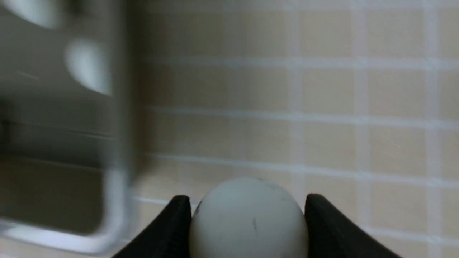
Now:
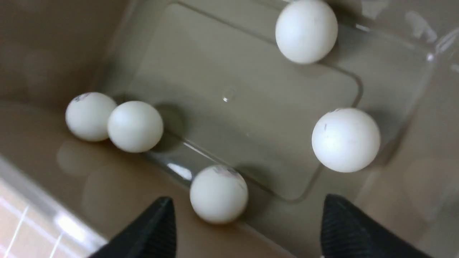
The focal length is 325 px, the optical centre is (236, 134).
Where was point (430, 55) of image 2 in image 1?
out of view
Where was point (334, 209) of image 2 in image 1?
on the gripper
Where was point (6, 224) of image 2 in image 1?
out of view
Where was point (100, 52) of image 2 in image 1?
out of view
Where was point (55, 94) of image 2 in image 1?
out of view
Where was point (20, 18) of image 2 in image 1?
out of view
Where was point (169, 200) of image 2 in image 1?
on the gripper
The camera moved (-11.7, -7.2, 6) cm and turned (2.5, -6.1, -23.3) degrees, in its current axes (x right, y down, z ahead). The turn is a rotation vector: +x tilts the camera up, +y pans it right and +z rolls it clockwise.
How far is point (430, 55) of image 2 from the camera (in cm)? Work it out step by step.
In image 1: out of view, so can't triangulate
Depth ~ 21.4 cm
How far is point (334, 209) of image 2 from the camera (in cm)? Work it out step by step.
In image 1: it moves with the camera, so can't triangulate
Depth ~ 10.2 cm
